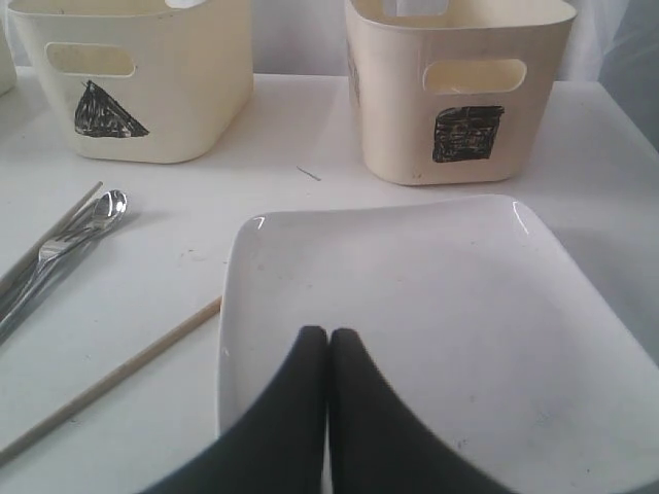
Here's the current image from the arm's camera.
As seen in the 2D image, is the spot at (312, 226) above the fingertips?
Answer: Yep
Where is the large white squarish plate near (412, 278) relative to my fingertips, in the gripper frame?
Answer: Right: 6.4 cm / down: 9.3 cm / forward: 23.1 cm
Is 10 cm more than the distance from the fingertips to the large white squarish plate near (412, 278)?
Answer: Nope
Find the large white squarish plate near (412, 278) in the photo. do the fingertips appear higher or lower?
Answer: Lower
